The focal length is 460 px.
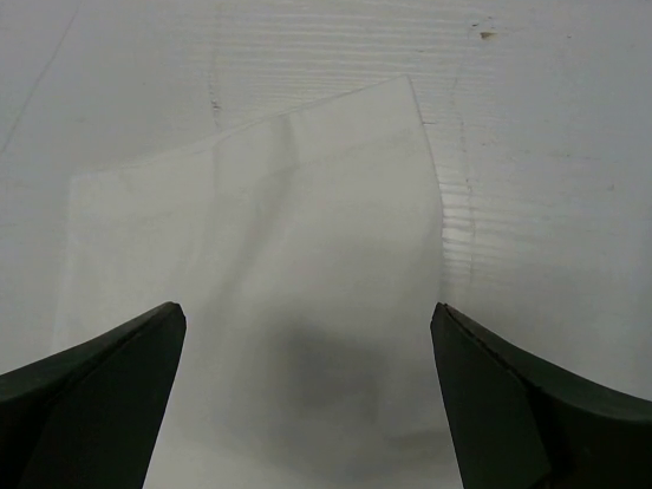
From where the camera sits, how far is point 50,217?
242 mm

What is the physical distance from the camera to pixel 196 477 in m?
0.228

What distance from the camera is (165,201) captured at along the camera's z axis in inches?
9.24

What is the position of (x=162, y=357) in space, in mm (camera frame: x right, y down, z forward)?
(-46, 32, 129)

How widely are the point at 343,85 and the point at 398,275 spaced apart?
0.095 m

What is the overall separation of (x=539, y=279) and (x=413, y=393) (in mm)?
79

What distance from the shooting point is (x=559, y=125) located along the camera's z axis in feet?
0.695

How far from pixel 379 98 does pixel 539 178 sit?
0.272ft

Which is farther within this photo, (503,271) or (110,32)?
(110,32)

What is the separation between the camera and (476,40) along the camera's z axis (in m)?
0.218

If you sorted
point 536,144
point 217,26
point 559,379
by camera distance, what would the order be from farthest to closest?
point 217,26
point 536,144
point 559,379

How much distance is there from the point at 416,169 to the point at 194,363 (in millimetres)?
145

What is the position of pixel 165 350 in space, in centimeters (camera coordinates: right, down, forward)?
(-4.6, 3.1, 13.3)

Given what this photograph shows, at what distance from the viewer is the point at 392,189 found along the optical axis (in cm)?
22.0

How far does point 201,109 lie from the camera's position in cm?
23.4

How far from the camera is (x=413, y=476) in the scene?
0.215m

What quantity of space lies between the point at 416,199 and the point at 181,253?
0.390ft

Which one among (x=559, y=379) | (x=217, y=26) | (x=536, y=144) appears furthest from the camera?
(x=217, y=26)

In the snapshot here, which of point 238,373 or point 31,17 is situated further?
point 31,17

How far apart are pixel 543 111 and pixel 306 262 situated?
0.130 m

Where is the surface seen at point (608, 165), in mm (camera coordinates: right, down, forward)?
(128, -35, 209)

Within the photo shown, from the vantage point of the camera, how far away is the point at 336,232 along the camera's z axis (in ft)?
0.732

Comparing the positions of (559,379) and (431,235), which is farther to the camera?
(431,235)
